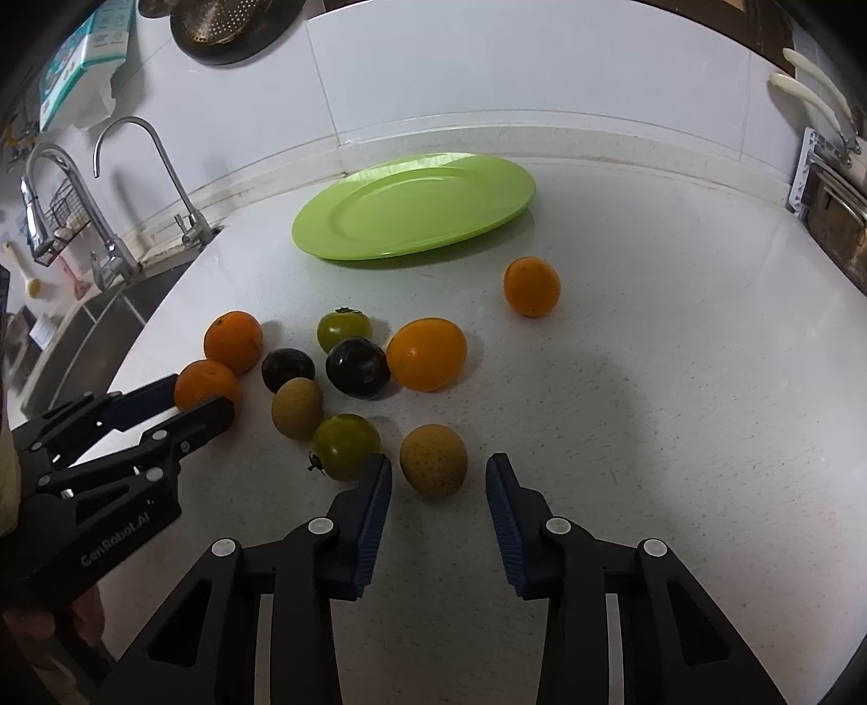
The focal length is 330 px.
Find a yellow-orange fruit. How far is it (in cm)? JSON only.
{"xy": [427, 354], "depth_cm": 14.1}
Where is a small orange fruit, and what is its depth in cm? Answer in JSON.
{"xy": [531, 286], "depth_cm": 16.2}
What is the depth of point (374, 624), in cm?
9.9
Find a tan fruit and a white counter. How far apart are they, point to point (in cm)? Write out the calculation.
Tan fruit: pixel (434, 460), depth: about 11.5 cm
White counter: pixel (651, 380), depth: about 14.4 cm
Difference in the image plane: about 11.1 cm
Depth difference = 14.4 - 11.5 = 2.9 cm
Distance = sqrt(difference in the image plane^2 + depth difference^2) = sqrt(11.1^2 + 2.9^2) = 11.5 cm
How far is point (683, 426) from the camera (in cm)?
12.6
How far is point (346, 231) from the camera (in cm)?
26.4
